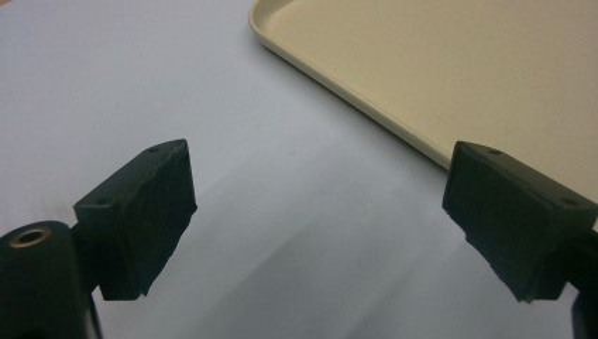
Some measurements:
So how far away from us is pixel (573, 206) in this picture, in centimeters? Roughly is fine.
6 cm from the camera.
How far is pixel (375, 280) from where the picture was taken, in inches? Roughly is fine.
About 5 in.
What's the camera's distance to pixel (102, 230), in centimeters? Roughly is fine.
Roughly 7 cm.
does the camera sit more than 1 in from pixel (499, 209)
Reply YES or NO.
YES
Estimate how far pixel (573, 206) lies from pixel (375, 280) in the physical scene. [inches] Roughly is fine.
About 3 in, straight-line.
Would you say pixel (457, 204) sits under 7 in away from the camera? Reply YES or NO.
YES
